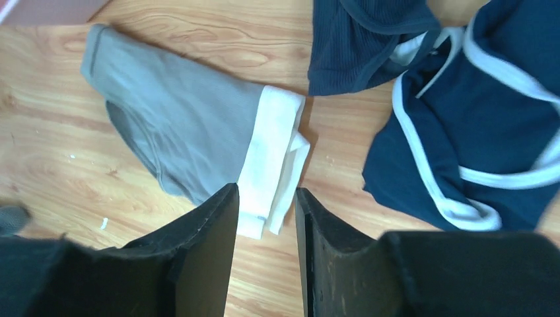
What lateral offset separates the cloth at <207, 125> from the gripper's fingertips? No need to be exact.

left: 6 cm

